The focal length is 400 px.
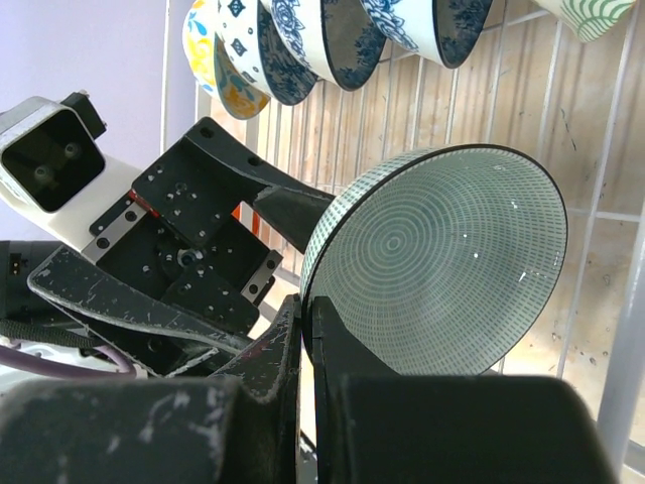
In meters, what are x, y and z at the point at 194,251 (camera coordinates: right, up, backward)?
(-0.075, -0.004, -0.230)

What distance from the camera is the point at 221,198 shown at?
0.233 metres

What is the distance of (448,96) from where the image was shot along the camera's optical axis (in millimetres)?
268

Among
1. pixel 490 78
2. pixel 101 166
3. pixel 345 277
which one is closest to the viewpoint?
pixel 345 277

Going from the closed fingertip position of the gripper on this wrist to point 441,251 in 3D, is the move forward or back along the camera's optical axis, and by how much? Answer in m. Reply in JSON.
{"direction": "forward", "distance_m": 0.033}

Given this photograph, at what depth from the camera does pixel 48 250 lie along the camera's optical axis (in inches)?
9.79

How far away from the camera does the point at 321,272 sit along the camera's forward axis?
152 mm

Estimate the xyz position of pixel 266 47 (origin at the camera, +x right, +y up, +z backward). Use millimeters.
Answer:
(-34, 120, -239)

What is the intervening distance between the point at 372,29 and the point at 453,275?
0.578 ft

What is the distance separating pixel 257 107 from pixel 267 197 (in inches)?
7.88

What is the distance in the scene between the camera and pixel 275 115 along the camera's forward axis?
489 mm

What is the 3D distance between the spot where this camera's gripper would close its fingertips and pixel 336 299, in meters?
0.018

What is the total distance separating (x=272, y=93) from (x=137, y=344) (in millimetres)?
178

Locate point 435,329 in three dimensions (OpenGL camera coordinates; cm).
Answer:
(5.3, -3.9, -18.4)

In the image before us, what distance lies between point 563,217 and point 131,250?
0.207 meters

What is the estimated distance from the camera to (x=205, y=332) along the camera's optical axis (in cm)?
15.9

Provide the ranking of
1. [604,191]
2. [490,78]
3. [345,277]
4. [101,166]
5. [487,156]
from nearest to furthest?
[487,156] → [345,277] → [604,191] → [101,166] → [490,78]

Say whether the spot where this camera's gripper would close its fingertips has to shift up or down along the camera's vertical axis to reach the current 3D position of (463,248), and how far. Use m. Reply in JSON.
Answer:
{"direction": "up", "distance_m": 0.019}

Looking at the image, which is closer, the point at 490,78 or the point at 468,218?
the point at 468,218

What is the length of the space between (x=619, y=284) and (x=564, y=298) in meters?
0.027

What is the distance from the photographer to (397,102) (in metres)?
0.310

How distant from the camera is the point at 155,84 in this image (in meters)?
0.792

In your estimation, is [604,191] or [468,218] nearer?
[468,218]

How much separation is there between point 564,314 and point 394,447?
0.219m

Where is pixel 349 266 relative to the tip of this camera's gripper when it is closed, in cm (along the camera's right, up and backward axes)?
(1.5, 1.1, -1.5)

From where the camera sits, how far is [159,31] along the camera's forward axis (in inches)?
30.55

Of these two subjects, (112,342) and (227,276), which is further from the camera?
(227,276)
